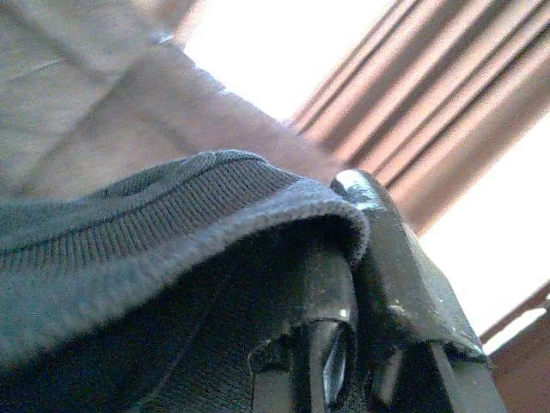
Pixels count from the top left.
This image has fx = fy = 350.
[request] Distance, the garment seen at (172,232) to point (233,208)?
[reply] 13 millimetres
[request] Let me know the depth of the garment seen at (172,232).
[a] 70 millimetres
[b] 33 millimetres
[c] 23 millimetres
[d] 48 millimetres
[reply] a
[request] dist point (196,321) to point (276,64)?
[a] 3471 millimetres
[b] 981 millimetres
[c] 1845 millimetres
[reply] b
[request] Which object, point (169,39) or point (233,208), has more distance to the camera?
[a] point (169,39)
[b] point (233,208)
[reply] a
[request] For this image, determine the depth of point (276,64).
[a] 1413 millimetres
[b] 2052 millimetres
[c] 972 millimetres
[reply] c
